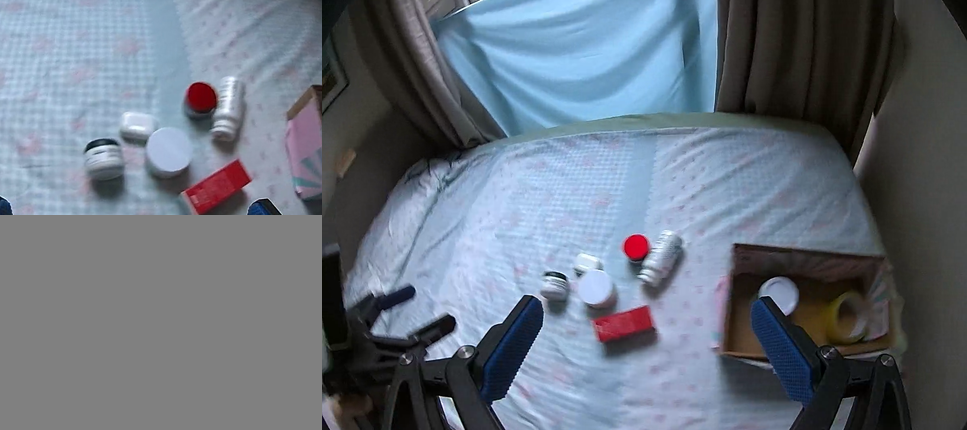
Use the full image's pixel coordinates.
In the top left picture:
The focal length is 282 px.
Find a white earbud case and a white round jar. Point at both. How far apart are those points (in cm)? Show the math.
White earbud case: at (139, 127), depth: about 44.2 cm
White round jar: at (168, 152), depth: about 39.9 cm
Difference across the image: about 5.5 cm
Depth difference = 44.2 - 39.9 = 4.3 cm
Total distance = sqrt(difference across the image^2 + depth difference^2) = sqrt(5.5^2 + 4.3^2) = 7.0 cm
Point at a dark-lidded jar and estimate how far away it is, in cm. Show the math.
Pixel: (103, 159)
Edge pixels: (101, 138), (106, 180)
Apparent size = sqrt((106 - 101)^2 + (180 - 138)^2) = 42 px
Real size: about 6.0 cm
Depth = focal length * real size / apparent size = 282 * 6.0 / 42 = 40.3 cm
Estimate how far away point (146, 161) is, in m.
0.41
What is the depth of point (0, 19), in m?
0.56
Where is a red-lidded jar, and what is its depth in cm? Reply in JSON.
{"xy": [200, 99], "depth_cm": 44.5}
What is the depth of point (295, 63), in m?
0.53
